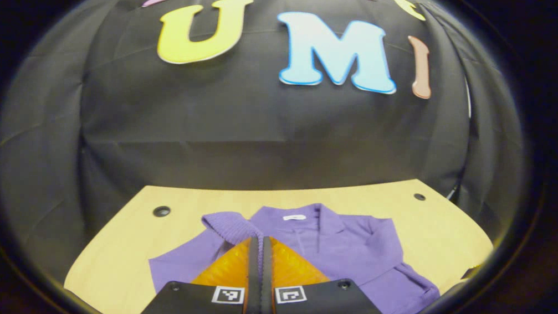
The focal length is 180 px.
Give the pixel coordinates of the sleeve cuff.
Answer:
[231,227]

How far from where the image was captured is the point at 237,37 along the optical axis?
416mm

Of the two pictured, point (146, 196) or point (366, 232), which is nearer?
point (366, 232)

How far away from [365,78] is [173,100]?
618mm

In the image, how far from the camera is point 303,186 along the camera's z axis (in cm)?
61.5

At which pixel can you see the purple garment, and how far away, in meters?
[348, 242], 0.336 meters

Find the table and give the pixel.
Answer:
(121, 265)

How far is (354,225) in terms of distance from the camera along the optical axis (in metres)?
0.396

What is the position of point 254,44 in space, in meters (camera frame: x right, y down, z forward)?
(-0.063, -0.385, 0.429)

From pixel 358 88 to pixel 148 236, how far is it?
2.449 feet

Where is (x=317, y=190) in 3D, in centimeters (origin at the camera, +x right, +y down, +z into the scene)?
(13.6, 13.3, 60.2)

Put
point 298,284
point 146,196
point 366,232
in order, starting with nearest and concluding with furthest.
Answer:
point 298,284, point 366,232, point 146,196

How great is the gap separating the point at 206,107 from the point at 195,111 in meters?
0.041

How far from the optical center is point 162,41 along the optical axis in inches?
15.31

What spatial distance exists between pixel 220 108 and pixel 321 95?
1.013 ft

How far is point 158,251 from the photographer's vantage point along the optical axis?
0.864 feet

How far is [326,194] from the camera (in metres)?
0.581

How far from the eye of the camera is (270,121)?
1.696ft

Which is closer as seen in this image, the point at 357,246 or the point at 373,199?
the point at 357,246

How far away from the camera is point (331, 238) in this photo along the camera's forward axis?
35.8cm
